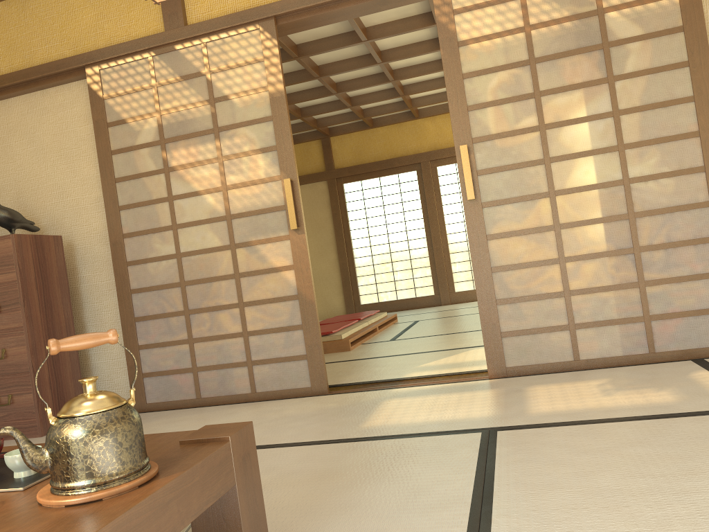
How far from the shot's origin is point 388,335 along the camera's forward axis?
6.28 m

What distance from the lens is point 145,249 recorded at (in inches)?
154

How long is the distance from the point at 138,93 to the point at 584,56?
105 inches

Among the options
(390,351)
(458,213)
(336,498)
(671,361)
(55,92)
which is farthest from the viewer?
(458,213)

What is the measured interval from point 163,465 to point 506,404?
5.99 ft

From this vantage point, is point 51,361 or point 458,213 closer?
point 51,361

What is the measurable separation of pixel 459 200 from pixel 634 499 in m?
8.01

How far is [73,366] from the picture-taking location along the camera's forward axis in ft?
12.7

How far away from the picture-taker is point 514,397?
286 cm

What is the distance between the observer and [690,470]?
1709 mm

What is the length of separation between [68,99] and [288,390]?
8.06ft

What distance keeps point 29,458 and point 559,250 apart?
9.16 feet

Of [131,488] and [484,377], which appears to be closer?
[131,488]

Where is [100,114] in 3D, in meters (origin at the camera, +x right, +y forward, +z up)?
(-1.63, 3.95, 0.97)

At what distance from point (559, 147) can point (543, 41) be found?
58 centimetres

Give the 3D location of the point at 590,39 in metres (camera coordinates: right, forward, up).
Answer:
(1.24, 3.24, 1.19)

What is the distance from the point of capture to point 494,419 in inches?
99.4

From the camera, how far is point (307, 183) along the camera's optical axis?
9914 mm

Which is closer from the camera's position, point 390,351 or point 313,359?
point 313,359

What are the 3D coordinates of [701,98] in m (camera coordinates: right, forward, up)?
(1.76, 3.10, 0.85)

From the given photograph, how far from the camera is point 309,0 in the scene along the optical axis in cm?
364

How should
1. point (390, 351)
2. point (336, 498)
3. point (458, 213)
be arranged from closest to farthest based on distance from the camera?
point (336, 498) < point (390, 351) < point (458, 213)

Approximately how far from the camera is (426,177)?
30.9ft
